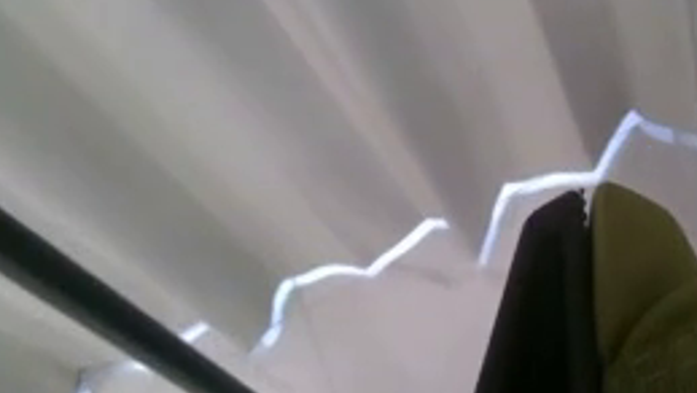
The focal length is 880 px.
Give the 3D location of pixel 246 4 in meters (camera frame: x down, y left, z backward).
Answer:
(-0.234, 0.114, -1.117)

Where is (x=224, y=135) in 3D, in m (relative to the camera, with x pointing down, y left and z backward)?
(-0.082, 0.158, -1.259)

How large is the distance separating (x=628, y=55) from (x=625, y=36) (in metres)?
0.043

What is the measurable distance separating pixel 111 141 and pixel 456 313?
0.595m

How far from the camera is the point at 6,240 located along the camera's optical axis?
34.4 cm

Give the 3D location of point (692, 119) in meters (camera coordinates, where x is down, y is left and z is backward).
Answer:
(-0.137, -0.607, -1.449)

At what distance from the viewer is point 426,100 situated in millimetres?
1287

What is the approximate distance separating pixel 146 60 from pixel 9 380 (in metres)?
0.617

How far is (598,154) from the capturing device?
1488 millimetres

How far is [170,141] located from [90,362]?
1.565 feet

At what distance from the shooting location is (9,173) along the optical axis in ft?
3.663

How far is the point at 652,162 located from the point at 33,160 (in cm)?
93.2

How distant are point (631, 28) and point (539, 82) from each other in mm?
168

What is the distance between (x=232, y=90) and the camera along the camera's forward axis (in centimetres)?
120.0

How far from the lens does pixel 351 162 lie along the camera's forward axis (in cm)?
137.6

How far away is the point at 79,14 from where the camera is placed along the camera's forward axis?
1060 millimetres

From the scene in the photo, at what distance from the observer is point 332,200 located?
1421mm

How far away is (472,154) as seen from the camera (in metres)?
1.402
